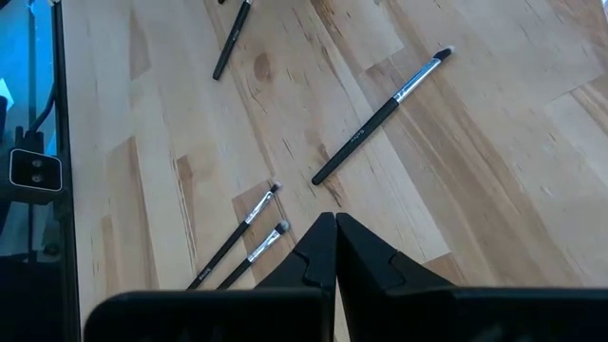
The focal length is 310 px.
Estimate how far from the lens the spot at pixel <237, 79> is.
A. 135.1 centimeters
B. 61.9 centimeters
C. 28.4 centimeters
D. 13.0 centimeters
C
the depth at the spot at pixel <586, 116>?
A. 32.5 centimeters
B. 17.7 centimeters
B
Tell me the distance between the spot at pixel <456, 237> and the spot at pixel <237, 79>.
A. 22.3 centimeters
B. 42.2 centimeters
A
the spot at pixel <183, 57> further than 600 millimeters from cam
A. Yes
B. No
B
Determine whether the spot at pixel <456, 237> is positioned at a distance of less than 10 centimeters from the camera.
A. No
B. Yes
A
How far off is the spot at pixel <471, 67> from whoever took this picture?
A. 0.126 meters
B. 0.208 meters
B
